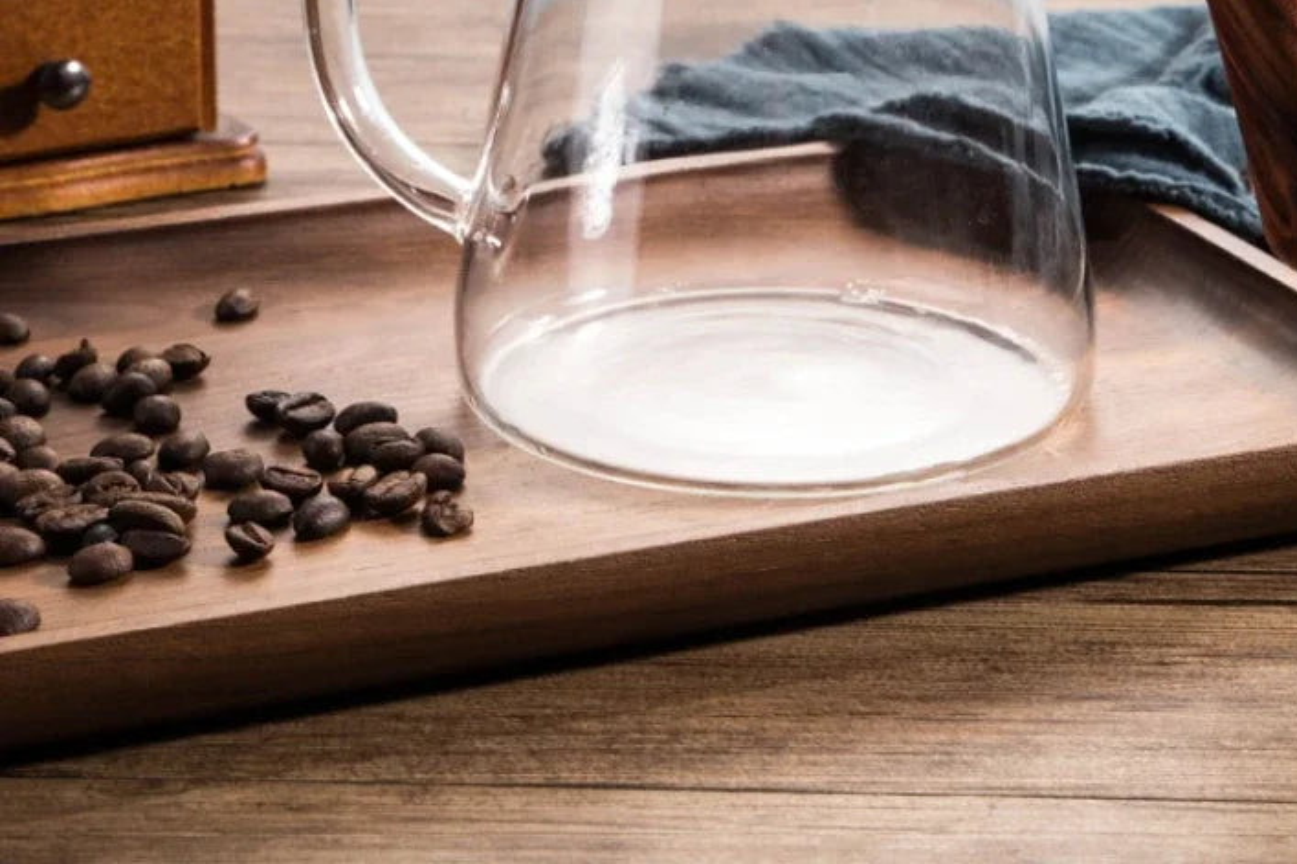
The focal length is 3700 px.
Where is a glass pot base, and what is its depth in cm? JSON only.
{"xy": [769, 393], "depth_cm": 67.5}
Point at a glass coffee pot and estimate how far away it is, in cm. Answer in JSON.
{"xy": [811, 35], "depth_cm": 68.3}
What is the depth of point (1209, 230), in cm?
77.4
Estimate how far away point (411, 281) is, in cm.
77.1
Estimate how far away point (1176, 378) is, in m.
0.72
